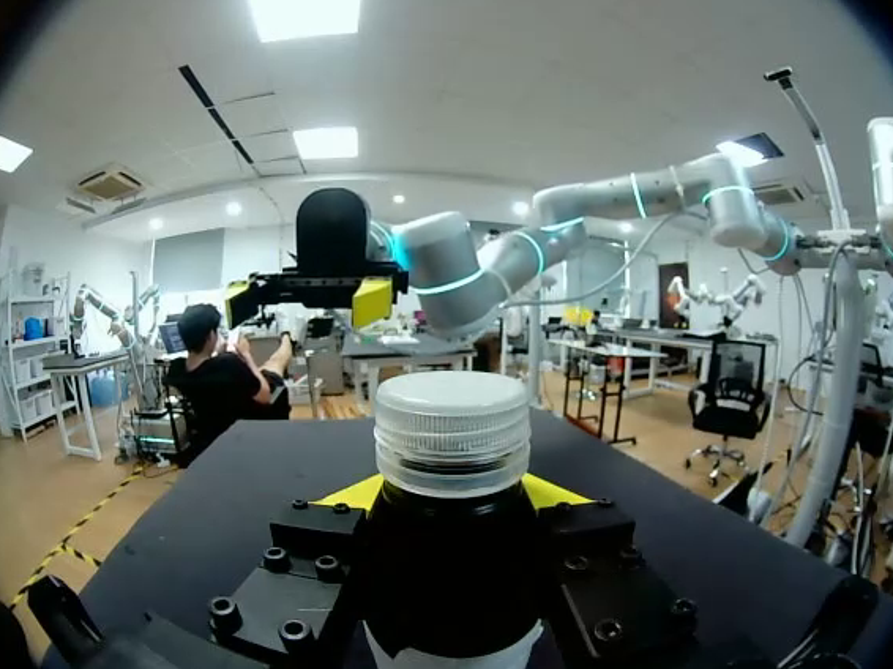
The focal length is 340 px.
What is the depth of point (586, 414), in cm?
292.5
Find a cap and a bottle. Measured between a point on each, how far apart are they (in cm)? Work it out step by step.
Cap: at (450, 431), depth: about 7.9 cm
Bottle: at (453, 589), depth: about 7.3 cm
Offset in the image plane: about 4.5 cm
Depth offset = 7.9 - 7.3 = 0.6 cm
Distance = sqrt(offset in the image plane^2 + depth offset^2) = sqrt(4.5^2 + 0.6^2) = 4.5 cm
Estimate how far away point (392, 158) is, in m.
2.553
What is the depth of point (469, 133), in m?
2.174
